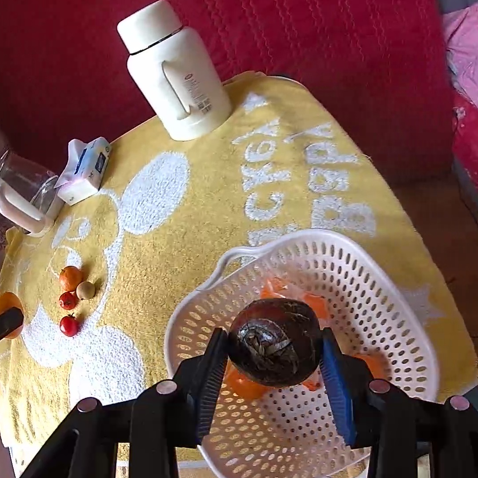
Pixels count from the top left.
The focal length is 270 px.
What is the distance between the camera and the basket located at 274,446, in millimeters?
~192 mm
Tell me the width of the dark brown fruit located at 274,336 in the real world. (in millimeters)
~40 mm
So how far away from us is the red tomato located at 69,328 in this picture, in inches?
~11.8 in
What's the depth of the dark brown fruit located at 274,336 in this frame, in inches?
~4.2 in
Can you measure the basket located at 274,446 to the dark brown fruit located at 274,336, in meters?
~0.147 m
